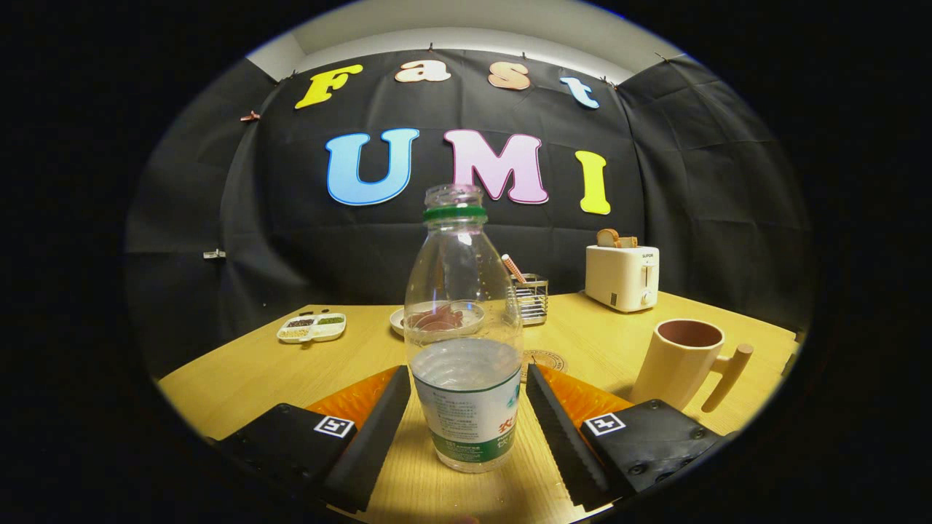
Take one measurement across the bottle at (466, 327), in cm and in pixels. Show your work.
Physical span ≈ 6.3 cm
Opposite edges: (405, 335), (521, 321)
Span in the image = √((521 − 405)² + (335 − 321)²) = 117 px
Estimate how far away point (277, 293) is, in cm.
60.0
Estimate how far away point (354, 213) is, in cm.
62.7
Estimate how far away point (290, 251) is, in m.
0.597
